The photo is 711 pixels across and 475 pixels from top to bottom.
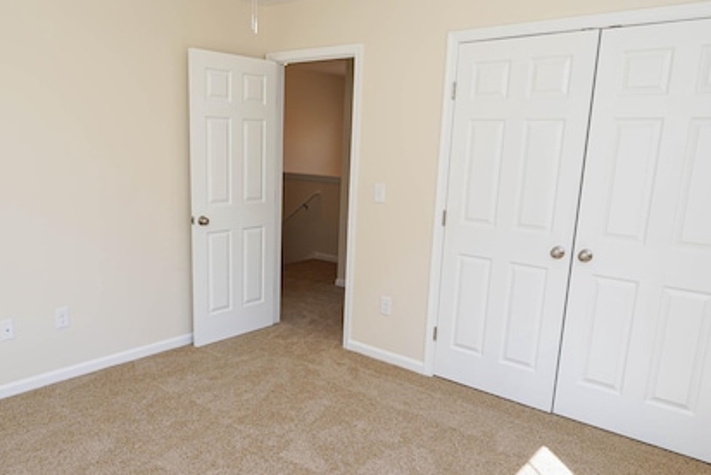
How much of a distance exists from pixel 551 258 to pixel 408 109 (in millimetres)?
1231

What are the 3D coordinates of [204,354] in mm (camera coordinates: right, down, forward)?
(-1051, 815, 3681)

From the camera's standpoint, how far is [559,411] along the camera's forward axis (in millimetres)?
3087

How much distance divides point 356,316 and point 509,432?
1362 millimetres

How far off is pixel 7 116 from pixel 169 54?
1.11 metres

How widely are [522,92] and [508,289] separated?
1.08m

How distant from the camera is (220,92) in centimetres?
370

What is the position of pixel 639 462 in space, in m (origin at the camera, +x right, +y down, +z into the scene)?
(1.34, 1.07, 2.66)

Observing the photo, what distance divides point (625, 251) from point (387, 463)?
5.15ft

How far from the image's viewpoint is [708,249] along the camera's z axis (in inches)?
104

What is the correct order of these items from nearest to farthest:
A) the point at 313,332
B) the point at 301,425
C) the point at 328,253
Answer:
1. the point at 301,425
2. the point at 313,332
3. the point at 328,253

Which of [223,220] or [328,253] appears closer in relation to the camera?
[223,220]

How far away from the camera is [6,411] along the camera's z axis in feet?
8.96

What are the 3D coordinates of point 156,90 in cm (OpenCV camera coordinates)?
(-128, -93, 346)

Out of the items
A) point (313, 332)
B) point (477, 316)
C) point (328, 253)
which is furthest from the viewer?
point (328, 253)

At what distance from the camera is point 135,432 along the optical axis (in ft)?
8.59

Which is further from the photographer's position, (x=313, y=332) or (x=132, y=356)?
(x=313, y=332)

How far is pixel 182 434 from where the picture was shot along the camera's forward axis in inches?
103

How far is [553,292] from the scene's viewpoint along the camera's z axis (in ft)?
10.0

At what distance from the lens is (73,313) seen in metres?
3.18

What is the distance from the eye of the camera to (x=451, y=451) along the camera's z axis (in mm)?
2643

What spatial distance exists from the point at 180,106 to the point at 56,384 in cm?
192

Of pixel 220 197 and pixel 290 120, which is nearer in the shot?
pixel 220 197
